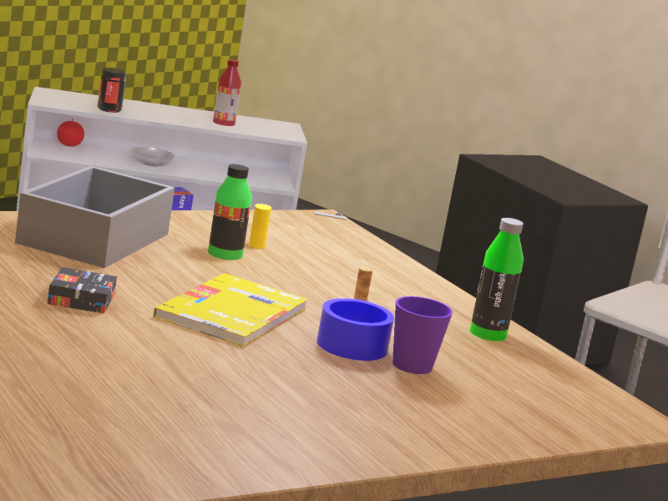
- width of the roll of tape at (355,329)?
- 0.09 m
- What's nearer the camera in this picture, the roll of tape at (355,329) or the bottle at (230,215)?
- the roll of tape
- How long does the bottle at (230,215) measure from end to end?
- 0.14 m
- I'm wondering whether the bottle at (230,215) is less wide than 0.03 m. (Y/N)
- N
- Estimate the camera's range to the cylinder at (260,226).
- 2.18 m
